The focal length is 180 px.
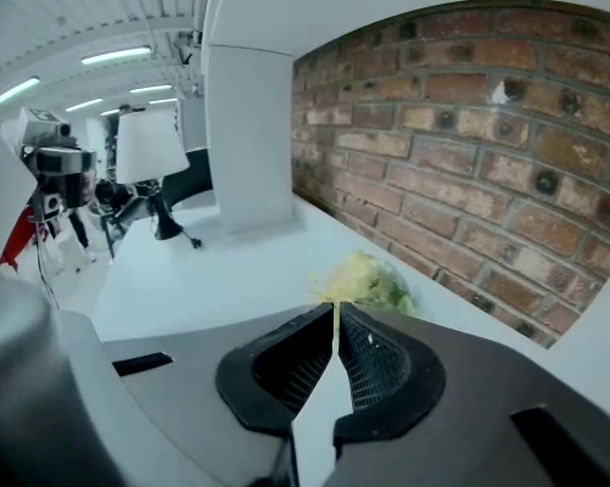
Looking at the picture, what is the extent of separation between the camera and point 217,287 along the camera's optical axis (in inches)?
15.19

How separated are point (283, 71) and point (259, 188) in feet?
1.09

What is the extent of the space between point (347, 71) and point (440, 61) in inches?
9.30

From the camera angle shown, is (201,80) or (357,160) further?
(201,80)

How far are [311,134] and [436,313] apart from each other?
0.58m

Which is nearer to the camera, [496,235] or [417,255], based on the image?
[496,235]

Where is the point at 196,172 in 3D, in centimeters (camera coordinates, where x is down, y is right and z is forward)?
(-27.6, -45.4, 68.7)

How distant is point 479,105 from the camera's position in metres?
0.15

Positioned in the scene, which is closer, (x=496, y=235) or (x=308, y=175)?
(x=496, y=235)

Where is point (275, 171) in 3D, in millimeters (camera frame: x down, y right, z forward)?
(-209, -90, 518)

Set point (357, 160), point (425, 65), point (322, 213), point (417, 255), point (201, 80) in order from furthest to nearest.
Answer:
point (201, 80) → point (322, 213) → point (357, 160) → point (417, 255) → point (425, 65)

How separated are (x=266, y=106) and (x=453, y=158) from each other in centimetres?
45.4

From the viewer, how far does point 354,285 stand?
0.26 metres

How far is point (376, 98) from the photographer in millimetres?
290

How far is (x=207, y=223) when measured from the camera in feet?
1.98

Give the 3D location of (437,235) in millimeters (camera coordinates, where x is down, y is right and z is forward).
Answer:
(-8, 241, 287)

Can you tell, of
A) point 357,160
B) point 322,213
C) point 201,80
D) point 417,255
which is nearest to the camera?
point 417,255

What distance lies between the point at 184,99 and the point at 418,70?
272.3 cm

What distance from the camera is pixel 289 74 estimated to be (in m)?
0.38

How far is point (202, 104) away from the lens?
1855mm

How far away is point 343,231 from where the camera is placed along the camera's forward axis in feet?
1.38

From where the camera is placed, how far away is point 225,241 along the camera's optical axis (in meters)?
0.52

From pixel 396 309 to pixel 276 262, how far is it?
28.8 centimetres
